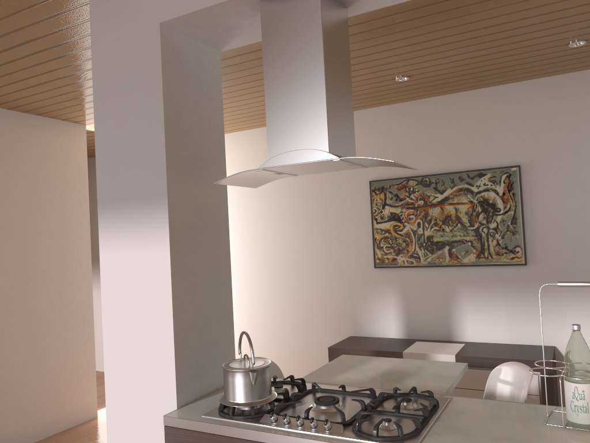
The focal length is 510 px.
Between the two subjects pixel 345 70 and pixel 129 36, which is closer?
pixel 345 70

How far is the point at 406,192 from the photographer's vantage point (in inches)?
179

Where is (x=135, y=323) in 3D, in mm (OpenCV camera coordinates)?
(-657, 418, 2098)

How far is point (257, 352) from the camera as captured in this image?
5300mm

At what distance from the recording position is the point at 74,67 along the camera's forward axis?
3.25 m

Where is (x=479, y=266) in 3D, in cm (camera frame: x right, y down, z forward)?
(153, 37, 423)

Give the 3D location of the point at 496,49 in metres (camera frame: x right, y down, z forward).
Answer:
(1.32, -1.12, 3.34)

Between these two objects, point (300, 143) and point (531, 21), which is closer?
point (300, 143)

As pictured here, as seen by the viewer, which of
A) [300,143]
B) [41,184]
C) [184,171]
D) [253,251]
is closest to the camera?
[300,143]

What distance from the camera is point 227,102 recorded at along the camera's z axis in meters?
4.26

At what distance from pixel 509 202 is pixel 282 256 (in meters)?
2.18

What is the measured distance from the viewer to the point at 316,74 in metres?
1.79

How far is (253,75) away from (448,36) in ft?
4.35

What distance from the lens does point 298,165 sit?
72.1 inches

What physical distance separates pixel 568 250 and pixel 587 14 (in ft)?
5.97

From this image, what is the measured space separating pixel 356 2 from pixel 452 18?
1092 mm

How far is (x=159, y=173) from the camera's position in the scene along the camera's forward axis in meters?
2.04

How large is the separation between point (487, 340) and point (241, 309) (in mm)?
2458

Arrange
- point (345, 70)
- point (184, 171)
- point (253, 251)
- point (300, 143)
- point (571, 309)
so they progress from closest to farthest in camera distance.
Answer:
point (300, 143)
point (345, 70)
point (184, 171)
point (571, 309)
point (253, 251)

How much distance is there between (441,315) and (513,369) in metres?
1.80

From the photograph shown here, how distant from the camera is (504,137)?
4.16 meters

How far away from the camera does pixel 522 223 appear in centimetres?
408
